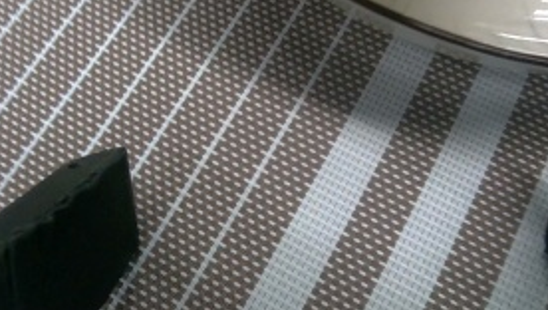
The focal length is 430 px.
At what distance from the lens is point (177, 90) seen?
0.107 metres

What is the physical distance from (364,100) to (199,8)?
49 millimetres

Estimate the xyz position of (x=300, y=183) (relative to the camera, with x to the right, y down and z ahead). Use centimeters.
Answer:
(0.6, 0.7, 9.9)

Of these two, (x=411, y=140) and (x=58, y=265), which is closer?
(x=58, y=265)

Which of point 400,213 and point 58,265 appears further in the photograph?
point 400,213

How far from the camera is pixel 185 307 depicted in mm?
95

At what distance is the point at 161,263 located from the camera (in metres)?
0.097

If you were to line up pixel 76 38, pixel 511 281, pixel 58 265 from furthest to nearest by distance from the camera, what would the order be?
1. pixel 76 38
2. pixel 511 281
3. pixel 58 265

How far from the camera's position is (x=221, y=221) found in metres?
0.099

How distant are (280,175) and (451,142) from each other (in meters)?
0.041

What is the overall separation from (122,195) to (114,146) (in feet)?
0.089

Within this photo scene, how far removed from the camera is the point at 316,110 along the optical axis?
0.338 feet

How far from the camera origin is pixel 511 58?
70mm

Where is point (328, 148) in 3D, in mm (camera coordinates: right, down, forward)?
(13, -2, 101)

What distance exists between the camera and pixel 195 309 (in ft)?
0.311

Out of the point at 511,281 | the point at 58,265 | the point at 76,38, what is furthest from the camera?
the point at 76,38

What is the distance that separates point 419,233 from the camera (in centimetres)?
9.5

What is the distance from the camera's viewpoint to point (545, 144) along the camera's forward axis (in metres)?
0.097

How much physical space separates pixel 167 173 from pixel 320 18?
5.4cm

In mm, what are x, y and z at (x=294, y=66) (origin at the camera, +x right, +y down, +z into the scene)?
(5, -22, 106)

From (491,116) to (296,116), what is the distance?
46mm

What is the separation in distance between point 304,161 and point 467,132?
0.039 metres
